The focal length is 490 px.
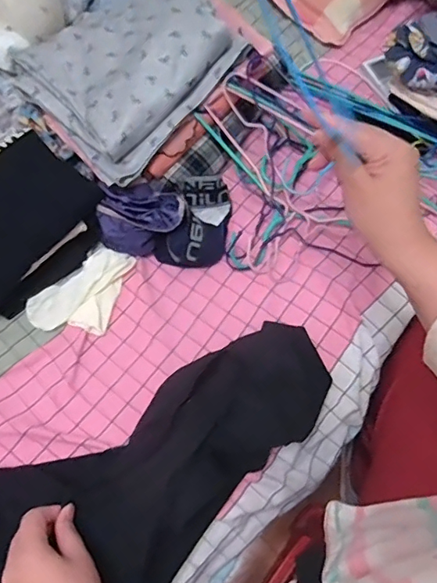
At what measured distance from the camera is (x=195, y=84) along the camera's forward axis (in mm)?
704

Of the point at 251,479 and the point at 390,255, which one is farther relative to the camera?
the point at 251,479

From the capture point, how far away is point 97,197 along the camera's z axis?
723 millimetres

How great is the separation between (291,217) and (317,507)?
611 mm

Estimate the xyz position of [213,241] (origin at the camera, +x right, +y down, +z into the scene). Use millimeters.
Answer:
(-8, -71, 720)

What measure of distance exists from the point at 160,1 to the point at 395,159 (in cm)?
48.4

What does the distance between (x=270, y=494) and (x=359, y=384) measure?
0.19m

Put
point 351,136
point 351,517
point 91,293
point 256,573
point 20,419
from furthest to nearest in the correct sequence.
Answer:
point 256,573, point 91,293, point 20,419, point 351,517, point 351,136

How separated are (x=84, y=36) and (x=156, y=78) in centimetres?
14.6

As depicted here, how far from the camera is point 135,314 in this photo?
0.69 m

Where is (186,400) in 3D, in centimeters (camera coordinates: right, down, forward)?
(-3.7, 12.8, 57.1)

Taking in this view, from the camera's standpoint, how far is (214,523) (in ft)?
1.87

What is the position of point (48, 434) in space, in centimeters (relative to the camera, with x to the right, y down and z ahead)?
(-21.4, 18.1, 61.3)

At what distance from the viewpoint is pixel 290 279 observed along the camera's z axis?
700 millimetres

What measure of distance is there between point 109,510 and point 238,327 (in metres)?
0.28

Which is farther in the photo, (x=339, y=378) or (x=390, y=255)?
(x=339, y=378)

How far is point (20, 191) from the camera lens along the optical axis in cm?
69.4

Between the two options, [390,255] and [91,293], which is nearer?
[390,255]

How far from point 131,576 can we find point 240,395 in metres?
0.22

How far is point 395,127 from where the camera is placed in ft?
2.57

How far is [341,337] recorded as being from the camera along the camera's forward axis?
659mm

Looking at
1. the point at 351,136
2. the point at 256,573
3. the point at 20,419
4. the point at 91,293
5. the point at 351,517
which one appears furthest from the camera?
the point at 256,573

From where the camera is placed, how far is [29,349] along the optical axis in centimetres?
67.5
